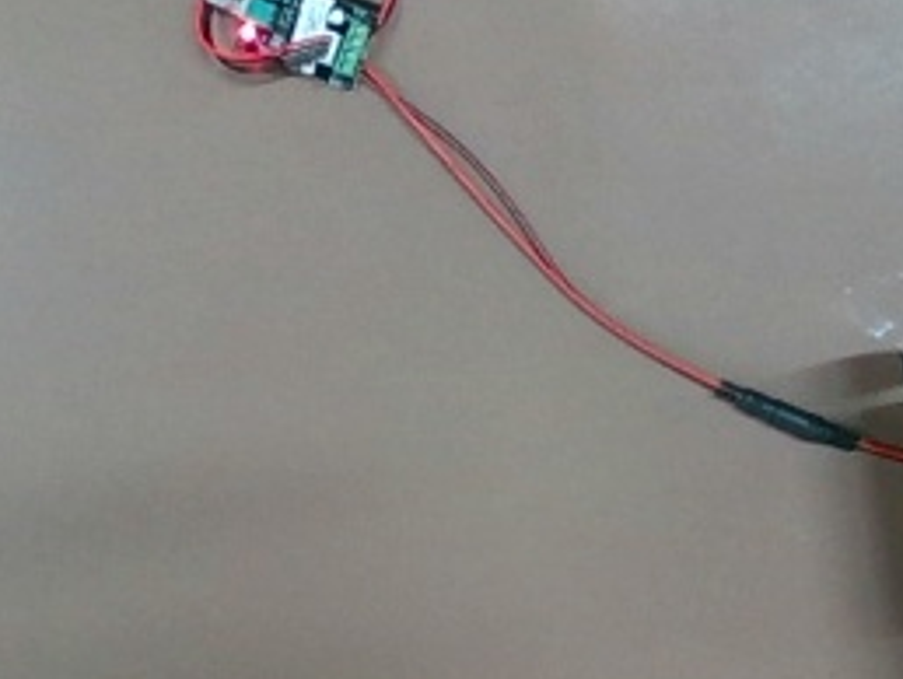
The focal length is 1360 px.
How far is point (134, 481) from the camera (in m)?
0.56
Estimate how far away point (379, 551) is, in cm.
56.2
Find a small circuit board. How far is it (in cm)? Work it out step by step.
Position in the image: (309, 15)
Edge pixels: (243, 4), (365, 48)
Apparent size = √((365 - 243)² + (48 - 4)²) = 130 px
Actual size ≈ 5.0 cm
Depth = focal length · actual size / apparent size = 1360 · 5.0 / 130 = 52.3 cm
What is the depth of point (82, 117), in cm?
54.1
